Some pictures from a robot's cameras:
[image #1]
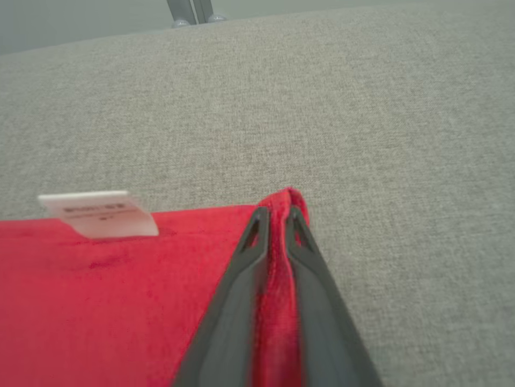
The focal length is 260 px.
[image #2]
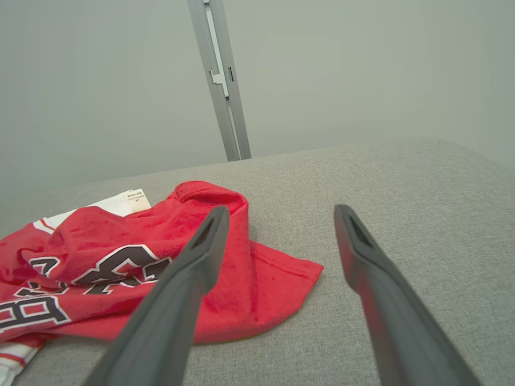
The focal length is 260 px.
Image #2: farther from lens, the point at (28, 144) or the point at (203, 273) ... the point at (28, 144)
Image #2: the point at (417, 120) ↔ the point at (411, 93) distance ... 8.6 cm
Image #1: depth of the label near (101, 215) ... 8.9 cm
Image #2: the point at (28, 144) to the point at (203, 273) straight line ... 98.8 cm
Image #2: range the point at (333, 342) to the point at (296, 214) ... 15.3 cm
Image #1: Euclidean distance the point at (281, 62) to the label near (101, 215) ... 14.4 cm
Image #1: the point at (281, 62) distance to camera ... 17.4 cm
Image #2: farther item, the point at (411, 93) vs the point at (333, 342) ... the point at (411, 93)
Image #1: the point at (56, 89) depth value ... 18.0 cm
